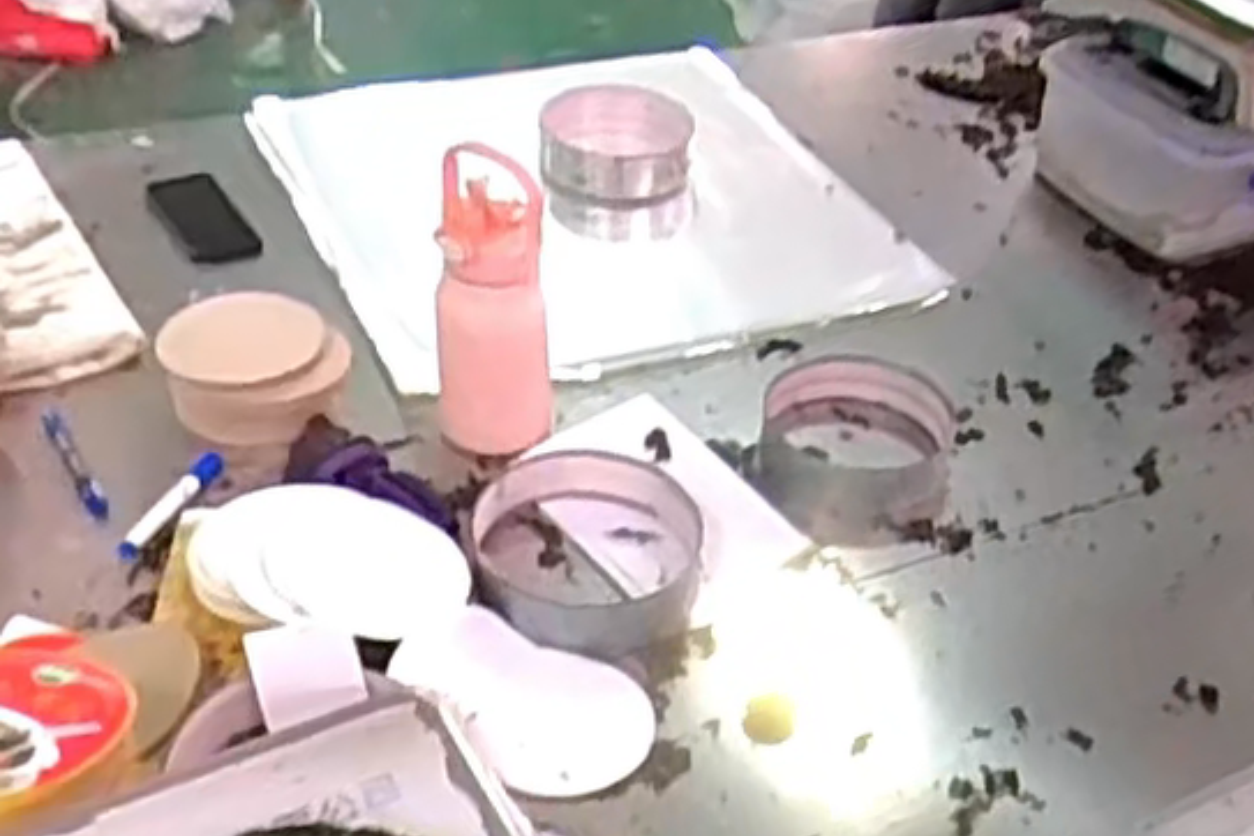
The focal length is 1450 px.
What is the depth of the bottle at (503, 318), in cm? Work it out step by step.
Edge pixels: (484, 143), (499, 458)
True size across the line of sight: about 26.9 cm
Size in the image = sqrt((499 - 484)^2 + (458 - 143)^2) = 315 px
Depth = focal length * true size / size in the image = 1450 * 26.9 / 315 = 123.8 cm
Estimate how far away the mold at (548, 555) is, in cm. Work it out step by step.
Edge pixels: (466, 551), (703, 551)
True size across the line of sight: about 19.3 cm
Size in the image = 703 - 466 = 237 px
Depth = focal length * true size / size in the image = 1450 * 19.3 / 237 = 118.1 cm
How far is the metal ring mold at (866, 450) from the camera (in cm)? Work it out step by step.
Edge pixels: (754, 448), (953, 448)
True size across the line of sight: about 18.6 cm
Size in the image = 953 - 754 = 199 px
Depth = focal length * true size / size in the image = 1450 * 18.6 / 199 = 135.5 cm
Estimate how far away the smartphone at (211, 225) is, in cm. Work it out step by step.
Edge pixels: (167, 178), (235, 263)
True size across the line of sight: about 11.6 cm
Size in the image = sqrt((235 - 167)^2 + (263 - 178)^2) = 109 px
Depth = focal length * true size / size in the image = 1450 * 11.6 / 109 = 154.3 cm
